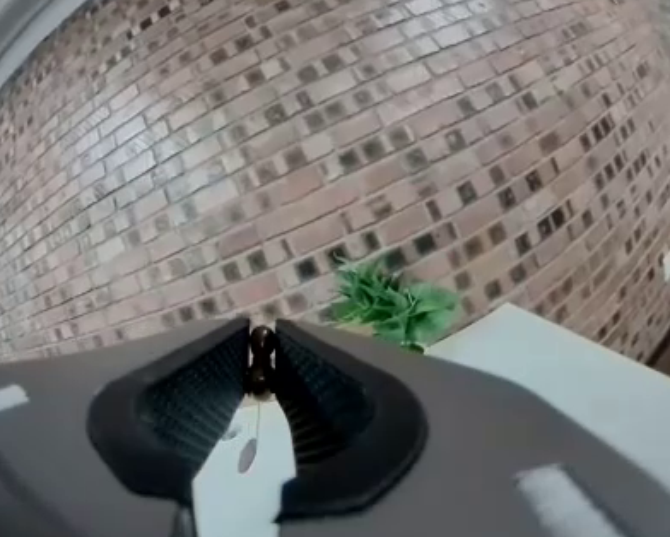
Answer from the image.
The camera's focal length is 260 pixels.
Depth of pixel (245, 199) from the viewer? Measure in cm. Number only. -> 55.1
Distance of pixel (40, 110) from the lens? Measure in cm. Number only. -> 43.0
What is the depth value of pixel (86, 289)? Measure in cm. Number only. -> 57.2
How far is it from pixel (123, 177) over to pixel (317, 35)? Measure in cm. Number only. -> 65.8
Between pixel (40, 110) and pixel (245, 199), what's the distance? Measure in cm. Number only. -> 95.3
